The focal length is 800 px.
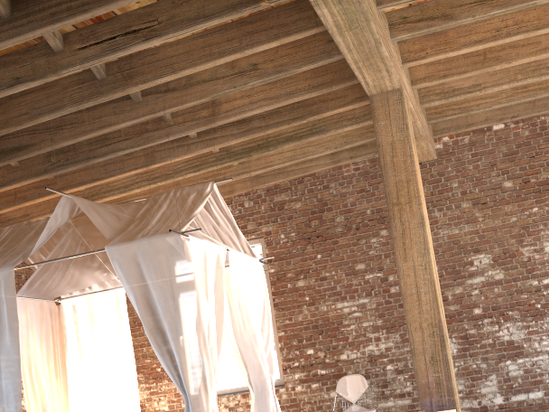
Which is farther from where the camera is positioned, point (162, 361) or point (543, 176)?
point (543, 176)

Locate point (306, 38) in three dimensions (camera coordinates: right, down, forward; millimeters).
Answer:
(256, -1336, 6536)

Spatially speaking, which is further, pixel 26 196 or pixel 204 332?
pixel 26 196

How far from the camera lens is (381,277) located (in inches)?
355

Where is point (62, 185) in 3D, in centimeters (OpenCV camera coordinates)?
(-217, -20, 837)

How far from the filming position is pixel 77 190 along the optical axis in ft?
27.5

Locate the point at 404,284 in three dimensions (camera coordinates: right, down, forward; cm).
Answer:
(105, 62, 629)

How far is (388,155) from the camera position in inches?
257

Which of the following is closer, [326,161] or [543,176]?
[543,176]

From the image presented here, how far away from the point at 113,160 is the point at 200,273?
2506 millimetres

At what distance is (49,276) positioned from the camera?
303 inches

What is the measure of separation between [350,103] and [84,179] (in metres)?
2.84

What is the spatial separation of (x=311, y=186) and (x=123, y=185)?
2.17m

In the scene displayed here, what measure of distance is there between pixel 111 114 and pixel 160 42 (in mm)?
1506

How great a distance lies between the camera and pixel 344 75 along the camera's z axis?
7010mm

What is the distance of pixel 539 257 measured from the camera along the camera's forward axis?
8.52m

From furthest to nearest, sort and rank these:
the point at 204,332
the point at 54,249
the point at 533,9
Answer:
the point at 54,249 → the point at 533,9 → the point at 204,332

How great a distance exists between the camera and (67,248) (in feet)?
24.7

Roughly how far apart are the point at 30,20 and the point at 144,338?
5348 millimetres

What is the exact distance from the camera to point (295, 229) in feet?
30.9

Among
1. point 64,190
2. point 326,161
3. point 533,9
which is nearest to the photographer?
point 533,9

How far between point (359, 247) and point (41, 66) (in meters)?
4.48

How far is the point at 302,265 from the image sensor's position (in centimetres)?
932
